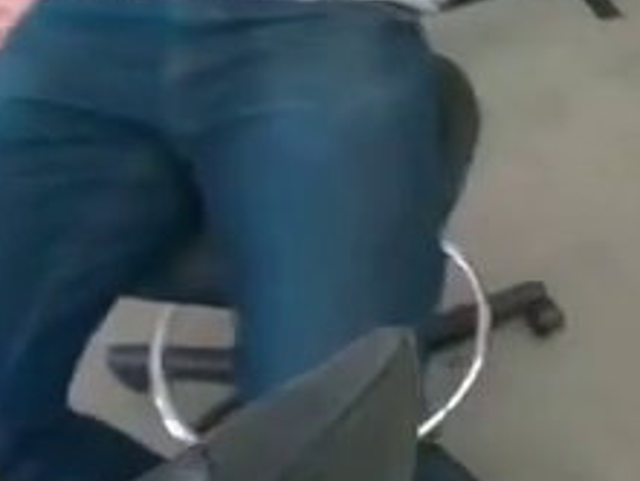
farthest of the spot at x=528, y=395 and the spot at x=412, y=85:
The spot at x=528, y=395
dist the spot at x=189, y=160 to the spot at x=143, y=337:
79.8 centimeters
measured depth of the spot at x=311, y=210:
65.0 centimeters
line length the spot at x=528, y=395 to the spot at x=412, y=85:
79.0 centimeters
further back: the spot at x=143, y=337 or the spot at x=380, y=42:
The spot at x=143, y=337
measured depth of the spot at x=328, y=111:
67.3 centimeters
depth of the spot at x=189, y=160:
73.0 centimeters
